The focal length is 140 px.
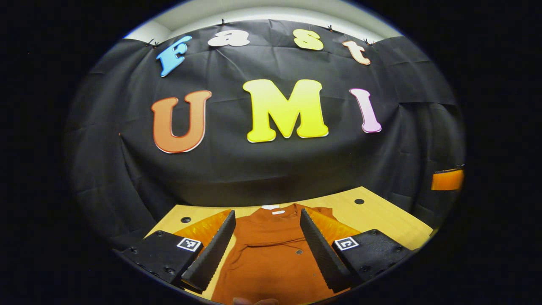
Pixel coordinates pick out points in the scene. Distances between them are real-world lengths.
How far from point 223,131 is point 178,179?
0.333 metres

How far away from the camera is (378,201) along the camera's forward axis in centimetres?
47.3

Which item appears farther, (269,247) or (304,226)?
(269,247)

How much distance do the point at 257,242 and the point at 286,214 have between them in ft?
0.677

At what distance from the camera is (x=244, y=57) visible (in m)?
0.455

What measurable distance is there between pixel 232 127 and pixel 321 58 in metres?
0.614

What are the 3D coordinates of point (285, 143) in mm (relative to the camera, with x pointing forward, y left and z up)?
(522, -63, 55)

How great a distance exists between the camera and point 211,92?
1.540 ft

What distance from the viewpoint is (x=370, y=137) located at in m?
0.556

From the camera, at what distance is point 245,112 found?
49.2 cm

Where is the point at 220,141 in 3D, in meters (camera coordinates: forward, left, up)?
(0.498, 0.188, 0.064)

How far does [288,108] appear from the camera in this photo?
1.644ft

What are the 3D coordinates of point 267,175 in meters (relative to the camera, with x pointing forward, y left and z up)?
(0.541, 0.007, -0.089)

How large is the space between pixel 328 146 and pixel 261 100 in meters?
0.351

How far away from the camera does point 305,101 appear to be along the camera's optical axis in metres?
0.503

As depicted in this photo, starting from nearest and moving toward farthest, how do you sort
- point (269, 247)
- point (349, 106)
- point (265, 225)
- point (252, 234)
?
1. point (269, 247)
2. point (252, 234)
3. point (265, 225)
4. point (349, 106)

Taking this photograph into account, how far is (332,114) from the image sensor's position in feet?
1.716

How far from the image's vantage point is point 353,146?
21.66 inches

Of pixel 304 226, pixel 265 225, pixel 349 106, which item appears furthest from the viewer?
pixel 349 106

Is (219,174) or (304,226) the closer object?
(304,226)

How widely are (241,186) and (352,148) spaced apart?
0.546 metres

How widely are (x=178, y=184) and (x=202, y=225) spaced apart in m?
0.568
